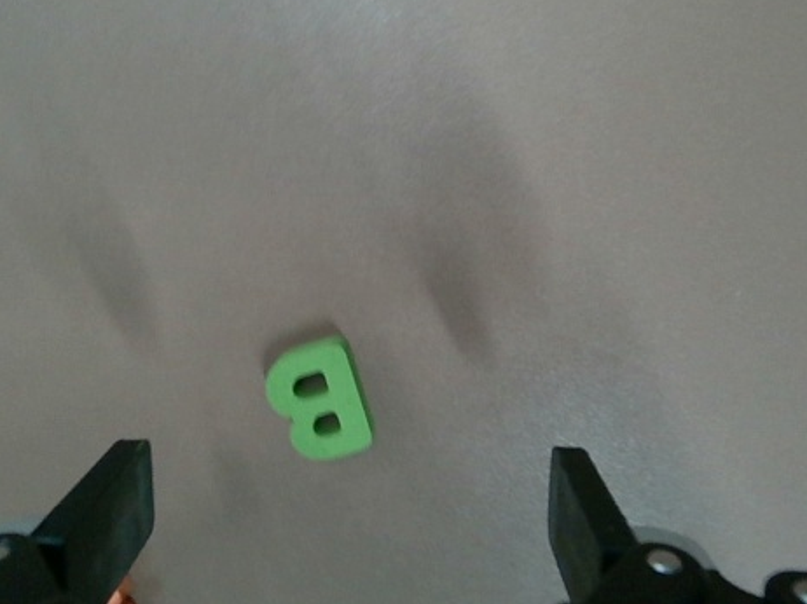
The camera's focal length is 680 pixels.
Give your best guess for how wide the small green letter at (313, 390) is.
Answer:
About 0.9 inches.
